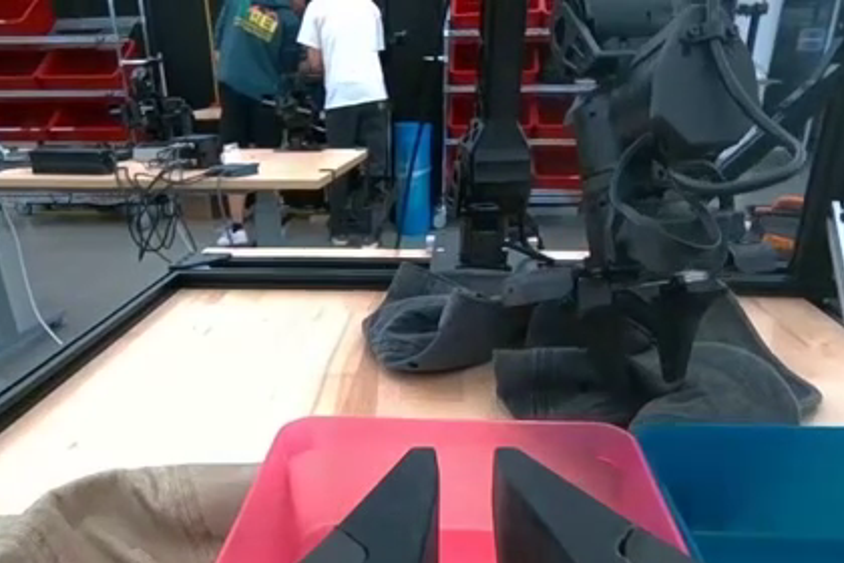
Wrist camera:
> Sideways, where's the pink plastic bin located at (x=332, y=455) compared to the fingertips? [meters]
0.053 m left
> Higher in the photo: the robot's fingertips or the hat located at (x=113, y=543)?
the robot's fingertips
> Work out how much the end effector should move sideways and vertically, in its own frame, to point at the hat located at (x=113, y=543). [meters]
0.158 m left and 0.137 m down
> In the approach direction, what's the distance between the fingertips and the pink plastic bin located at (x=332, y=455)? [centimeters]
23.0 cm
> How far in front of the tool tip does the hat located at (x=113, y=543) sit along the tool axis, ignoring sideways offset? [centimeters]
17.8 cm
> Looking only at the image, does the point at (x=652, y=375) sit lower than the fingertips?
no
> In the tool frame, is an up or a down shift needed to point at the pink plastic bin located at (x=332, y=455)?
down
